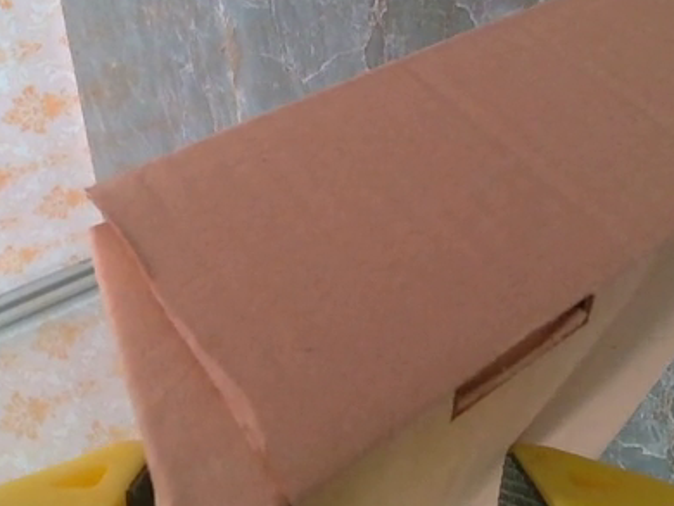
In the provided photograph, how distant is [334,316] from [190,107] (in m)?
0.29

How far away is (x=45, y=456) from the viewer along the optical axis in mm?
729

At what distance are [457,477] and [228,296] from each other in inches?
1.57

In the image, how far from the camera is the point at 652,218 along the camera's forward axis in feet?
0.27

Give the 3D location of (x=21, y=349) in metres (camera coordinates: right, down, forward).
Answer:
(-0.363, 0.111, 0.780)

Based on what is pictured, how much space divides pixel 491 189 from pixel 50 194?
2.217 feet

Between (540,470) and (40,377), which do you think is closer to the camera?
(540,470)

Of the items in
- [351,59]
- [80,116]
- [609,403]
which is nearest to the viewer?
[609,403]

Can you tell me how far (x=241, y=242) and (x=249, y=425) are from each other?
0.074 feet

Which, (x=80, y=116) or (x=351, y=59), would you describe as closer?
(x=351, y=59)

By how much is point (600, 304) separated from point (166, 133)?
355mm

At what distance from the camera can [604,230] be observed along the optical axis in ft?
0.26

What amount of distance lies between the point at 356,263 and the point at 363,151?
0.02 m

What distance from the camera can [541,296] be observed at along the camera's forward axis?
0.242 ft

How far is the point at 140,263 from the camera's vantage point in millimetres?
78

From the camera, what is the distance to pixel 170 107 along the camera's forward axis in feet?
1.23

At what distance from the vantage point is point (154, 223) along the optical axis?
0.268ft

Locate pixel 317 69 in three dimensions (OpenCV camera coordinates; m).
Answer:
(-0.007, -0.061, 0.222)

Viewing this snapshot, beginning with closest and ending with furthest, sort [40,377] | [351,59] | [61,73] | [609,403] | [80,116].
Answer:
[609,403]
[351,59]
[61,73]
[80,116]
[40,377]

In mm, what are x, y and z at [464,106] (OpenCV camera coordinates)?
(18, -20, 93)

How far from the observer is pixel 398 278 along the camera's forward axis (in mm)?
75

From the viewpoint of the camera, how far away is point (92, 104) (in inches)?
21.45
